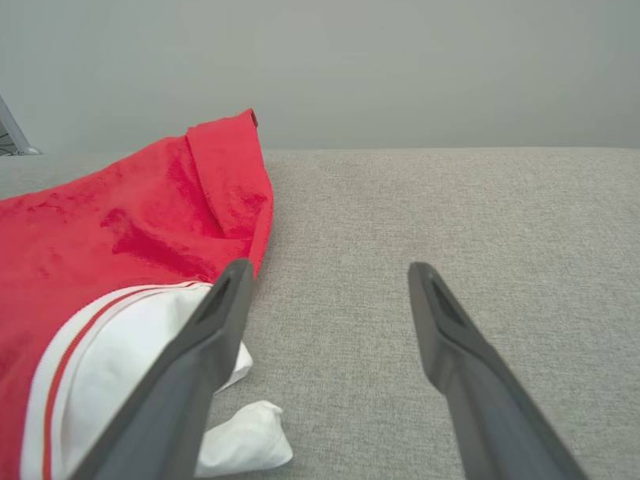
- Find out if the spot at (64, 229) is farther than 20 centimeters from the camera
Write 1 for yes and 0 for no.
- 1
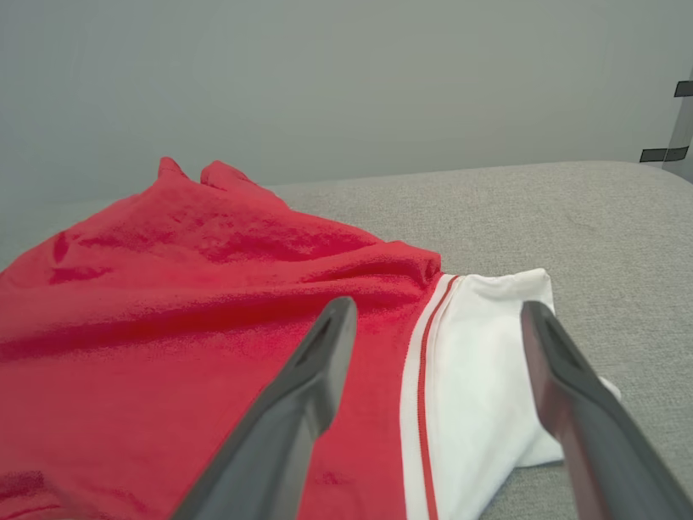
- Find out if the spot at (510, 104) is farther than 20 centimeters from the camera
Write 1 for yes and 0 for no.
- 1
